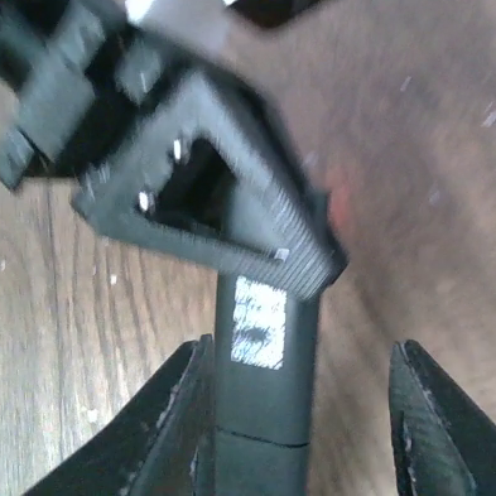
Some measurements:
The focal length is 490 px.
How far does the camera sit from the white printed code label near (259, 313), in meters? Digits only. 0.171
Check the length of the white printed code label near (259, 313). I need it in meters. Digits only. 0.029
